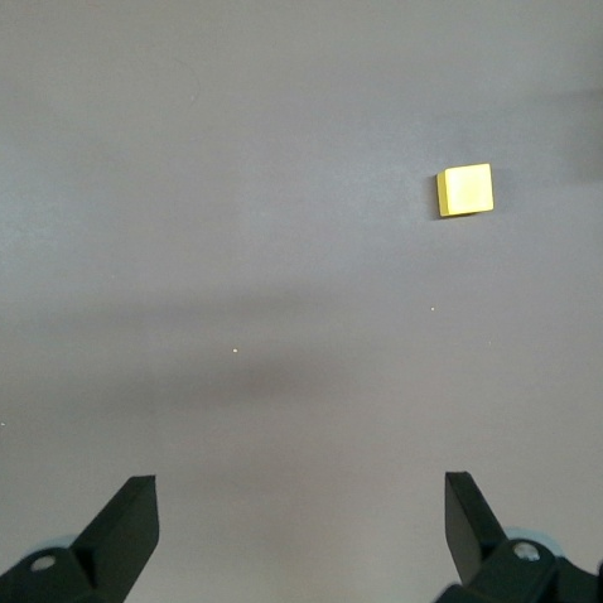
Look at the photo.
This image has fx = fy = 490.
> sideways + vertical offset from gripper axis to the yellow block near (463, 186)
right: 15.4 centimeters and up: 14.5 centimeters
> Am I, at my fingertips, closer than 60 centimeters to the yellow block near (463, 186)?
yes
